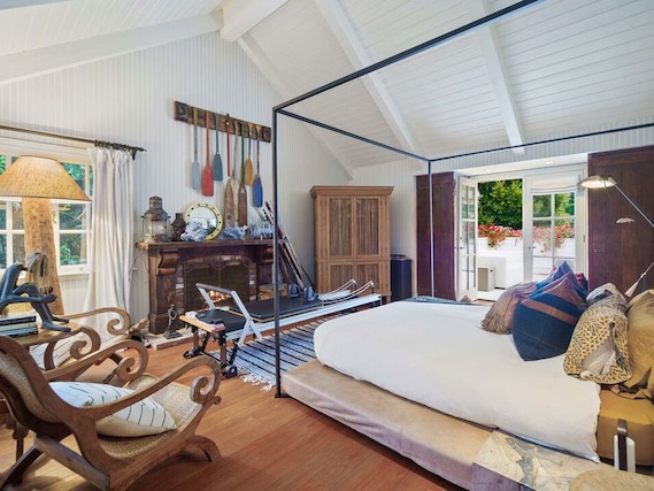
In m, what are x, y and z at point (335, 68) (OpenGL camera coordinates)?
(0.12, 2.40, -4.64)

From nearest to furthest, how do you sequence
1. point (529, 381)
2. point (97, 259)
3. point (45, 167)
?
point (529, 381) < point (45, 167) < point (97, 259)

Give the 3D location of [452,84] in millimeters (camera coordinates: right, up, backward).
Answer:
(1527, 1955, -4096)

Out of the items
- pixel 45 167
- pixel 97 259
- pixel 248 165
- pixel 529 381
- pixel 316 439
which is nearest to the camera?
pixel 529 381

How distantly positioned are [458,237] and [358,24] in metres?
3.27

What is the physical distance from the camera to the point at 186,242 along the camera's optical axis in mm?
3935

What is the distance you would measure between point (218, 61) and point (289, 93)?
45.4 inches

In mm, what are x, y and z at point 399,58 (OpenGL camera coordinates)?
(382, 982, -1780)

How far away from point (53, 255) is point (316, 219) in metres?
3.16

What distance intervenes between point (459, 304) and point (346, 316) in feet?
3.81

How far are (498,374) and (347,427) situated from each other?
0.96 metres

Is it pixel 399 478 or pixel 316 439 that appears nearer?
pixel 399 478

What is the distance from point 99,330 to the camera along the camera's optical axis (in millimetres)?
3567

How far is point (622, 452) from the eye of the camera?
1.16 meters

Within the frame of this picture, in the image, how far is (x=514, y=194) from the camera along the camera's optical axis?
7879 mm

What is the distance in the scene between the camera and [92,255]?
3.56 metres

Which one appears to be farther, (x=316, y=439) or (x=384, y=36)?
(x=384, y=36)

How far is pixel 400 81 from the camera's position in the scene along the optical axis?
434 centimetres

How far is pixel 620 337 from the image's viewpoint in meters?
1.41

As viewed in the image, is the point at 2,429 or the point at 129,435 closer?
the point at 129,435

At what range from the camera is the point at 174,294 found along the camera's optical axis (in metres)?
3.96

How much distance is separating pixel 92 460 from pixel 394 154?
5295 mm

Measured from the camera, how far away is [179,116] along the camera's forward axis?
4168mm
